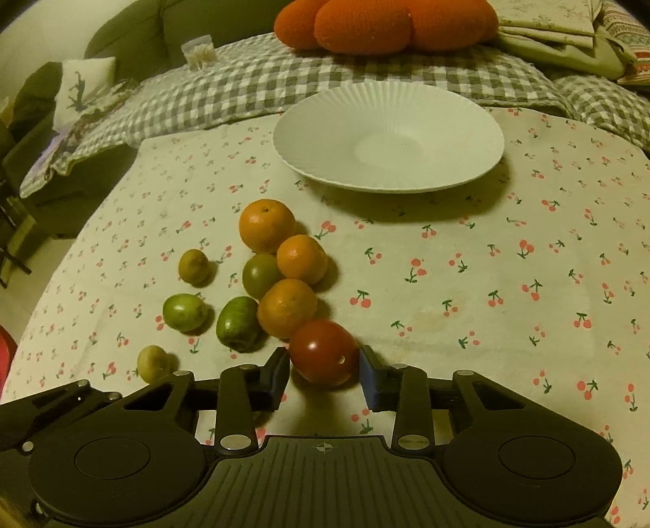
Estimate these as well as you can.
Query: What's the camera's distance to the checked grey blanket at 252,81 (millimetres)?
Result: 360 millimeters
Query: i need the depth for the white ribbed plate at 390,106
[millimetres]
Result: 285 millimeters
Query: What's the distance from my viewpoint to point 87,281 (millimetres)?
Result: 264 millimeters
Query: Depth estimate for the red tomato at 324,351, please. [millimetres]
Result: 143 millimeters
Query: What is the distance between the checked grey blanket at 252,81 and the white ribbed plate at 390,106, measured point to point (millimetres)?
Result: 215 millimeters
